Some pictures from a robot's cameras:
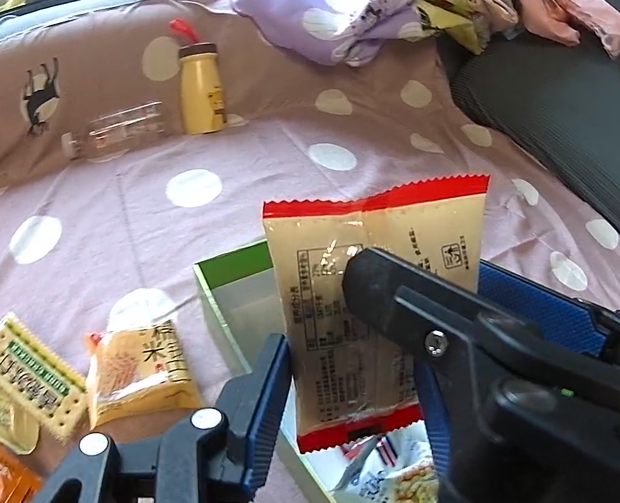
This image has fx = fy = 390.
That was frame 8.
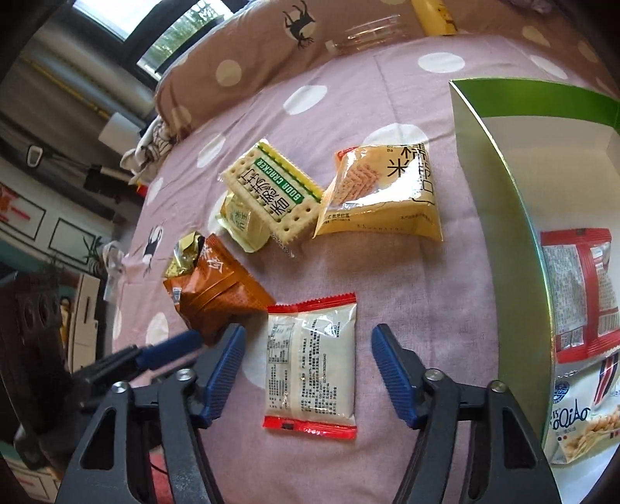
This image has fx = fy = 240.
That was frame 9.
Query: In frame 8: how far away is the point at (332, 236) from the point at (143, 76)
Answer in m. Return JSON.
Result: {"estimate_m": 0.549}
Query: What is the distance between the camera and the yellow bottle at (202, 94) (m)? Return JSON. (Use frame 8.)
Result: {"estimate_m": 0.530}
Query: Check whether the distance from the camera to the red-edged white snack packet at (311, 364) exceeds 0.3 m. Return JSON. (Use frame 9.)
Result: {"estimate": false}
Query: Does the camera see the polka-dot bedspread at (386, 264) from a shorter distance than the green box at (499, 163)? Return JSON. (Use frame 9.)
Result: {"estimate": false}
